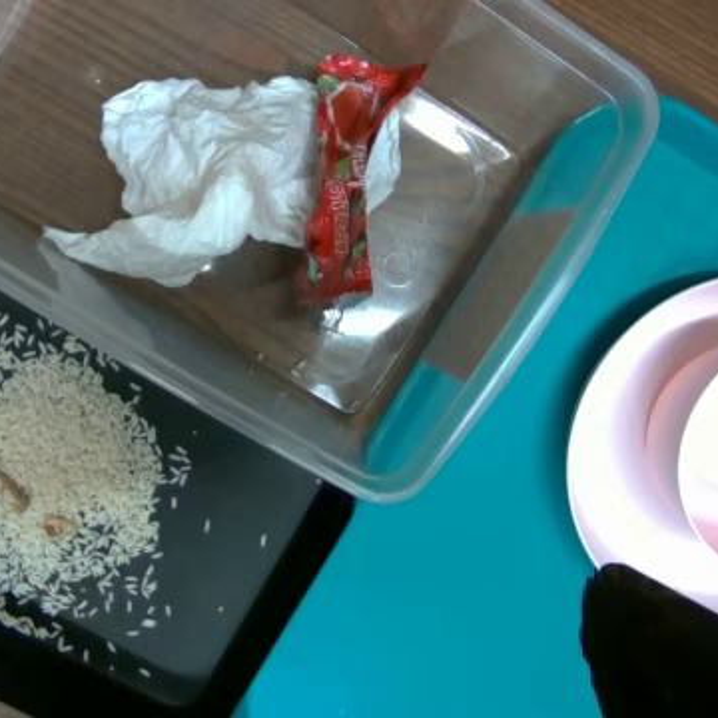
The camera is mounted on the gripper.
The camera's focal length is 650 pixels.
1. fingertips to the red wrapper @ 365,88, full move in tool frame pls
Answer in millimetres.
41 mm right, then 54 mm up, then 254 mm forward
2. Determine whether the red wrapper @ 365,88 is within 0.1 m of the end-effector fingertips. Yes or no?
No
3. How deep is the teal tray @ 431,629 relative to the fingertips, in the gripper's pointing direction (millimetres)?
182 mm
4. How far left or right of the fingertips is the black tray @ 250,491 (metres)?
0.015 m left
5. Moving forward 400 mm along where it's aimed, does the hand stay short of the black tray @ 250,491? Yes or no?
No
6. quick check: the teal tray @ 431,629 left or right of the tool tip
Right
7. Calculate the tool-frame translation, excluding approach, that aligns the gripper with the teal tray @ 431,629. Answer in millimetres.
84 mm right, then 215 mm down
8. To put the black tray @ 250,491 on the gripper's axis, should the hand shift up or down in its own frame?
Down
